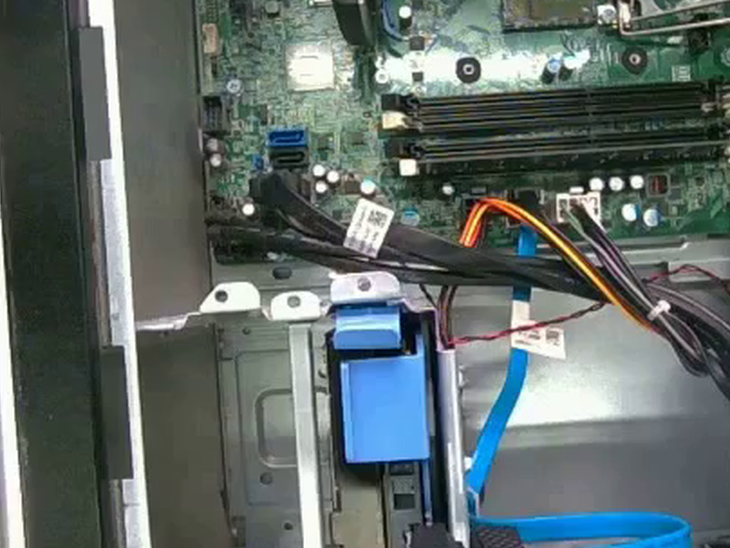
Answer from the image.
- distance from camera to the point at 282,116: 324 millimeters
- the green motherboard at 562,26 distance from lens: 315 millimeters
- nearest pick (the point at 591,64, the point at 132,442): The point at 132,442
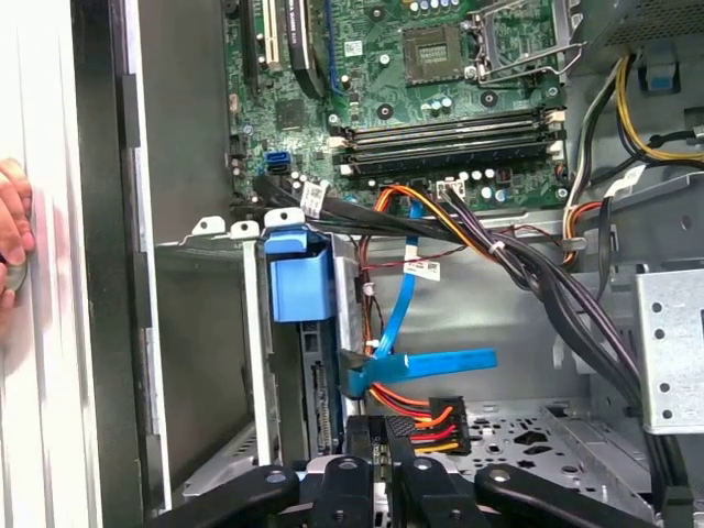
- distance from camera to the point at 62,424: 371 millimeters
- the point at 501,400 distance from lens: 324 millimeters
